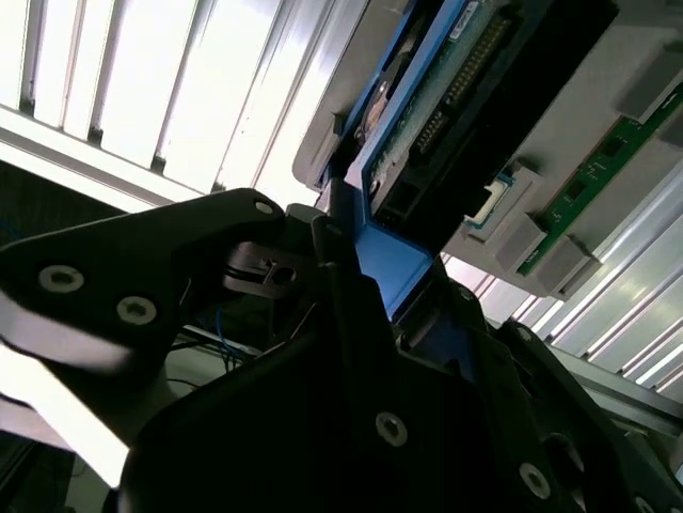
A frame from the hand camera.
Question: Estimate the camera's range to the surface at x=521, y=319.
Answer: 326mm

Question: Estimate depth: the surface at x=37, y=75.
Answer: 242mm

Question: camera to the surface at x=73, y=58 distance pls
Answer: 236mm

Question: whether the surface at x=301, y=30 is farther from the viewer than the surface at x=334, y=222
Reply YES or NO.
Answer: YES

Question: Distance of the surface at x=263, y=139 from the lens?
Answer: 259mm

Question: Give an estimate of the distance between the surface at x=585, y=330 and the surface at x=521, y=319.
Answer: 55mm

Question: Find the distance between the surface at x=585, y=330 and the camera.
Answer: 332mm

